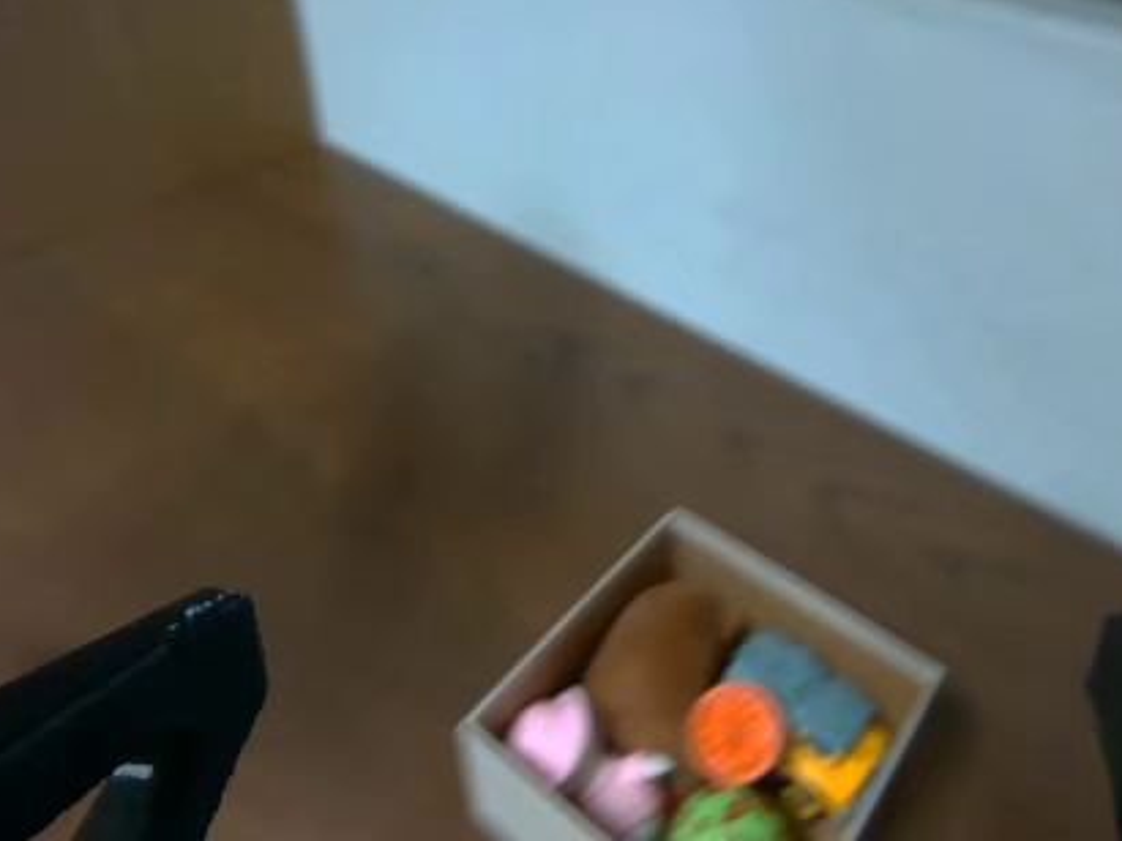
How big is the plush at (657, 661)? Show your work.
True span ~ 9.9 cm
Endpoints: (617, 747), (692, 590)
Span in the image = sqrt((692 - 617)**2 + (747 - 590)**2) = 174 px
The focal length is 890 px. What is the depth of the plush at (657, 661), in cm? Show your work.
Depth = focal length * true span / span in the image = 890 * 9.9 / 174 = 50.6 cm
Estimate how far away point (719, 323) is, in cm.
86.0
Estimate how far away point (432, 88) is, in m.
0.96
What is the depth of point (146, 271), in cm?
91.3
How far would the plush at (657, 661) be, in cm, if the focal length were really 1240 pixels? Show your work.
Depth = focal length * true span / span in the image = 1240 * 9.9 / 174 = 70.6 cm
